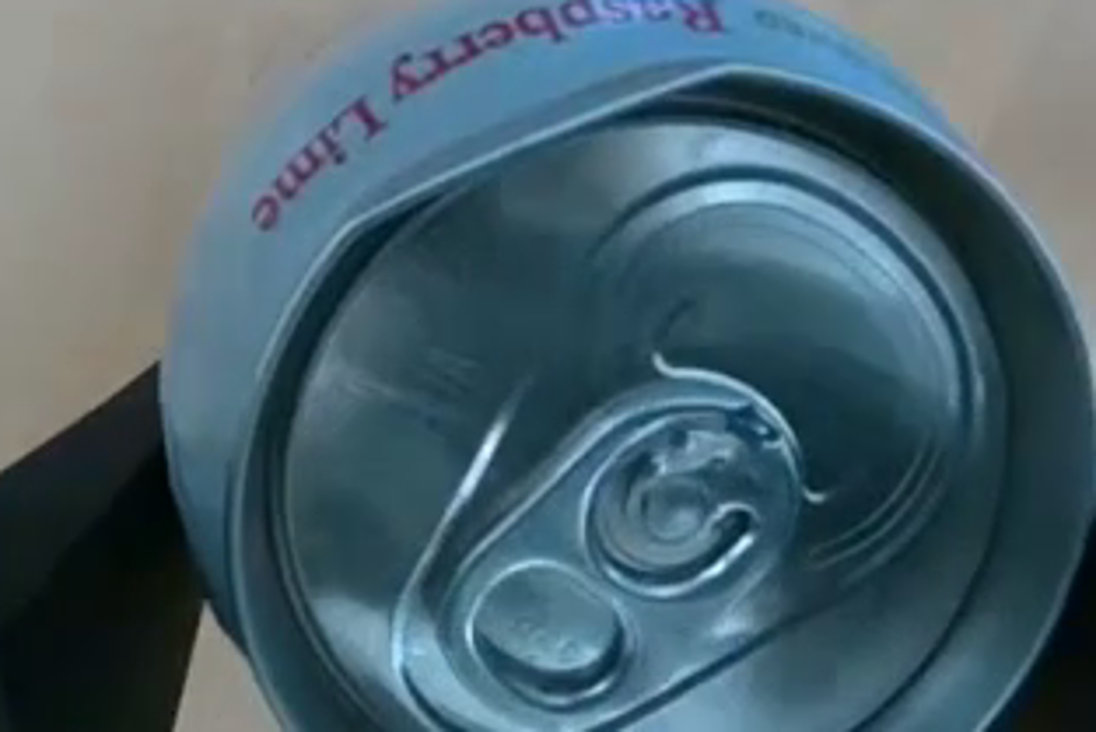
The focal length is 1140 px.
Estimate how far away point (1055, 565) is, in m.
0.071
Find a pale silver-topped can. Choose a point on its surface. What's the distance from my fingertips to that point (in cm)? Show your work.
Where the fingertips would meet: pixel (503, 402), depth ≈ 11.0 cm
Pale silver-topped can: pixel (635, 408), depth ≈ 6.8 cm
Forward = object depth - fingertip depth = 6.8 - 11.0 = -4.2 cm
Right of the fingertips ≈ 0.4 cm
Down from the fingertips ≈ -0.7 cm
Total distance = sqrt(forward^2 + right^2 + down^2) = sqrt((-4.2)^2 + 0.4^2 + (-0.7)^2) = 4.3 cm
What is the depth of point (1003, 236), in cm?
6.8
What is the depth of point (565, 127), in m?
0.065
